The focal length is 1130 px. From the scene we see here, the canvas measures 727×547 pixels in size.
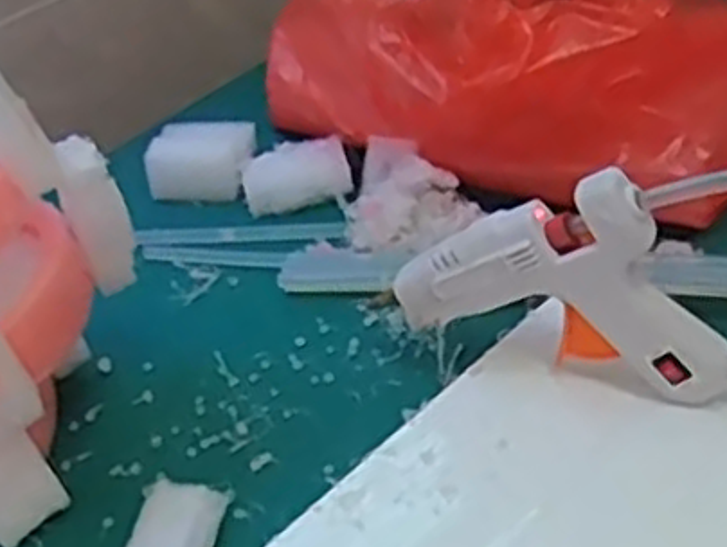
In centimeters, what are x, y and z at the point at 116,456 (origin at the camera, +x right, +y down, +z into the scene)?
(-11.0, 8.1, 50.7)

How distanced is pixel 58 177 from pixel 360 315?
0.571 feet

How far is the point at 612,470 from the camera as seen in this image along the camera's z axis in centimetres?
46.0

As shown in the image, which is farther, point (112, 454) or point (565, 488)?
point (112, 454)

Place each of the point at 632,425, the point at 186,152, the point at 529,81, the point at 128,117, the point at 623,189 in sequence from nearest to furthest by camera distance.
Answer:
the point at 623,189 < the point at 632,425 < the point at 529,81 < the point at 186,152 < the point at 128,117

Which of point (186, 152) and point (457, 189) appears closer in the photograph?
point (457, 189)

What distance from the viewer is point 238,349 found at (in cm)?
55.2

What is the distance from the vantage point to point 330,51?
0.619 meters

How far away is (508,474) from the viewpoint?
1.512ft

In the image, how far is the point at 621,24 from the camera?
0.524 metres

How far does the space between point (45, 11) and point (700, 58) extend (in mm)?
442

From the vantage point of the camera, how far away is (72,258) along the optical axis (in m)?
0.491

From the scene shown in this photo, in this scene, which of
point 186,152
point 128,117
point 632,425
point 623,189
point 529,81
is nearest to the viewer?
point 623,189

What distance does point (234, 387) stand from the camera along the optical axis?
53.2cm

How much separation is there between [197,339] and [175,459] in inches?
3.12

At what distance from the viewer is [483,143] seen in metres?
0.576

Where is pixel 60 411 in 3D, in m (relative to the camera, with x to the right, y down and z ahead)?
(-0.140, 0.063, 0.526)

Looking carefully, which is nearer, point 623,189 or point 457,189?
point 623,189

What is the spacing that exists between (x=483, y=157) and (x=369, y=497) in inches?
8.04

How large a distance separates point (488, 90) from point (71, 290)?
8.33 inches

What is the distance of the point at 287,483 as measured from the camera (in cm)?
48.1

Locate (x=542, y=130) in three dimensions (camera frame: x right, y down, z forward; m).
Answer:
(0.090, -0.072, 0.564)

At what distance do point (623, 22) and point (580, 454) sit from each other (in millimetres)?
205
